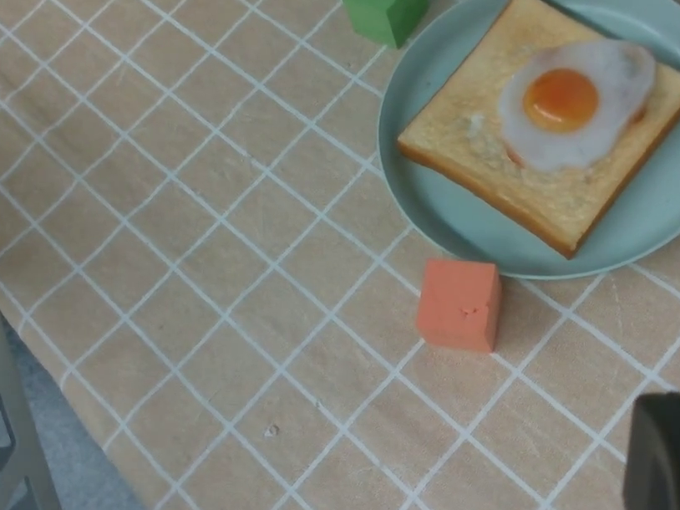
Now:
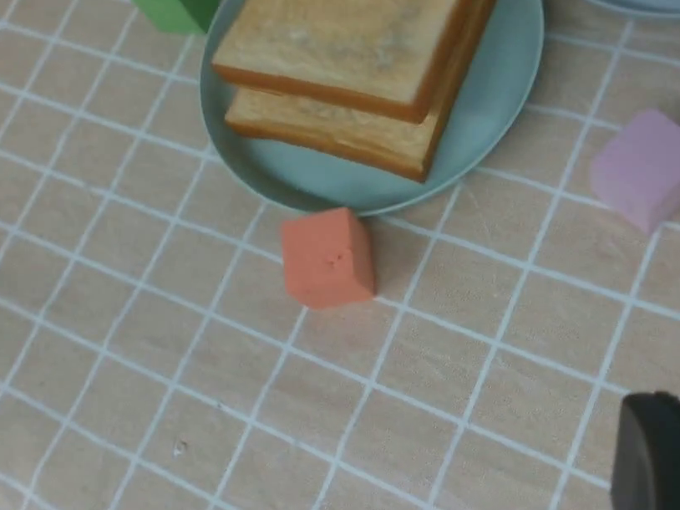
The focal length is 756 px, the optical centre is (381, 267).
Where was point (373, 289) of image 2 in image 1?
[493, 345]
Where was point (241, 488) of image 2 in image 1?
[318, 489]
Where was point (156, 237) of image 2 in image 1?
[300, 225]
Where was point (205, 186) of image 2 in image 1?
[358, 193]
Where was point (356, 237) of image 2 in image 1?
[494, 295]
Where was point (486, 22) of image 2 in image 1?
[678, 123]
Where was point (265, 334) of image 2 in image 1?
[378, 353]
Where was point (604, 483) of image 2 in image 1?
out of view
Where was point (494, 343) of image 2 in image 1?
[596, 438]
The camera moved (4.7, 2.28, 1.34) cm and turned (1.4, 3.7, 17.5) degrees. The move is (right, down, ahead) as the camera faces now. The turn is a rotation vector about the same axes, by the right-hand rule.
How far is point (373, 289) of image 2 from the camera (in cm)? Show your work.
Same point in image 1: (493, 345)
Lens distortion: small
Without the rotation = (493, 345) rotated by (-1.4, -3.7, -17.5) degrees = (465, 333)
Shift in x = 465 - 373 = 92 px
Pixels from centre = 465 - 381 = 84 px
Depth = (focal length * move right - pixels from centre * move ahead) / shift = (756 * 4.7 - 84 * 1.34) / 92 = (3553.2 - 112.56) / 92 = 3440.64 / 92 = 37.4 cm
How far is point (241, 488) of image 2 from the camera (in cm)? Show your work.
Same point in image 1: (318, 489)
Lens distortion: small
Without the rotation = (318, 489) rotated by (-1.4, -3.7, -17.5) degrees = (342, 526)
Shift in x = 342 - 241 = 101 px
Pixels from centre = 342 - 381 = -39 px
Depth = (focal length * move right - pixels from centre * move ahead) / shift = (756 * 4.7 - (-39) * 1.34) / 101 = (3553.2 - (-52.26)) / 101 = 3605.46 / 101 = 35.7 cm
